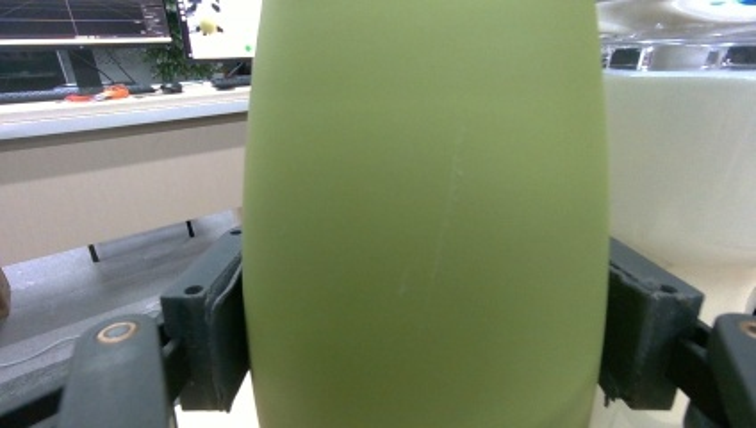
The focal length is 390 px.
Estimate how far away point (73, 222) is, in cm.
119.6
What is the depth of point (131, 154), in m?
1.22
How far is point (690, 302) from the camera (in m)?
0.07
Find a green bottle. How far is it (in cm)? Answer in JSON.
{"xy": [428, 214], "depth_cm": 5.0}
